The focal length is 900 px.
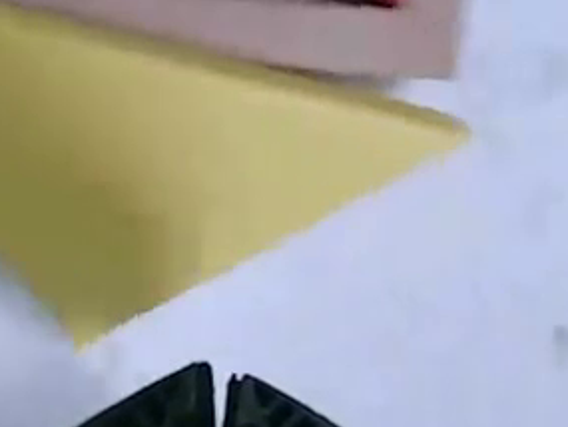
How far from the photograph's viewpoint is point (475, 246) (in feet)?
0.56

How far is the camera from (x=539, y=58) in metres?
0.16

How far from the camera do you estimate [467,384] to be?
0.593ft

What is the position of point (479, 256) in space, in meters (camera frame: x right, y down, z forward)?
(0.037, 0.008, 0.171)

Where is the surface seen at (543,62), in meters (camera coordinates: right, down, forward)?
(0.044, -0.026, 0.157)

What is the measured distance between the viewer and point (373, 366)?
0.17 metres

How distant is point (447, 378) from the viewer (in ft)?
0.59

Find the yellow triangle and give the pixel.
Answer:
(116,166)

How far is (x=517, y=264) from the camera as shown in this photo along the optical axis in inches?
6.81

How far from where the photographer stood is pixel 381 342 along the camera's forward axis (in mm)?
173

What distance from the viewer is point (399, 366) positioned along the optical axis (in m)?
0.18
